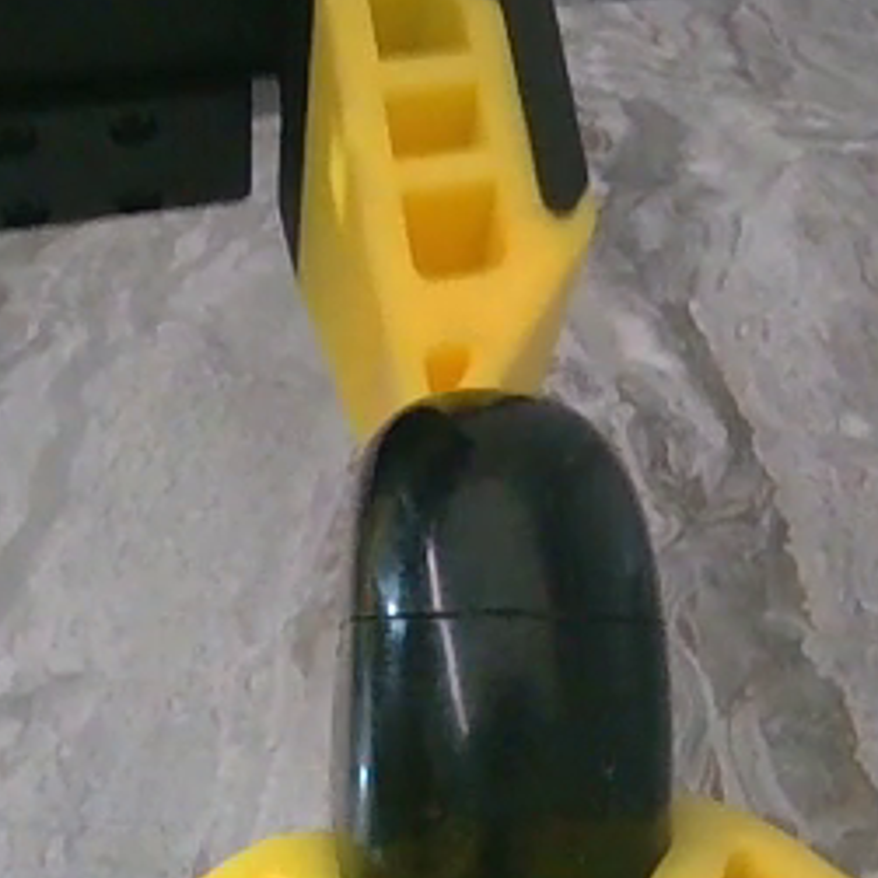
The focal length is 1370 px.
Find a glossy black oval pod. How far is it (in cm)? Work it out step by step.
Position in the image: (501, 725)
Endpoints: (341, 752), (669, 752)
Size in the image = 669 − 341 = 328 px
Real size ≈ 2.0 cm
Distance from the camera = focal length × real size ÷ size in the image = 1370 × 2.0 ÷ 328 = 8.4 cm
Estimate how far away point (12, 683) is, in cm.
37.0
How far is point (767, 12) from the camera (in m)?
0.737
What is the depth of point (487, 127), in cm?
15.0
